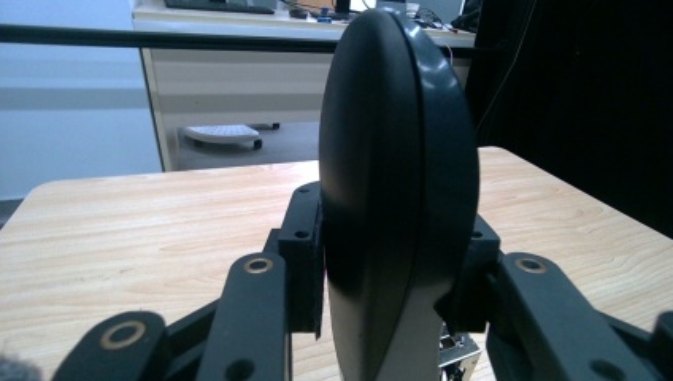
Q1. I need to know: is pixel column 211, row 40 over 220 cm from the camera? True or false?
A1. False.

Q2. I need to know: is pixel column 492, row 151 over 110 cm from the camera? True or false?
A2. False.

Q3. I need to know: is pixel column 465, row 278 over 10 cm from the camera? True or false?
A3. False.

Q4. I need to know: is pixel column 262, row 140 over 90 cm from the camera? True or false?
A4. True.

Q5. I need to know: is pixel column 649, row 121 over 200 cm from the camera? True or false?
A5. False.

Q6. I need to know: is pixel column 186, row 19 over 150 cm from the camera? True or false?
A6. False.

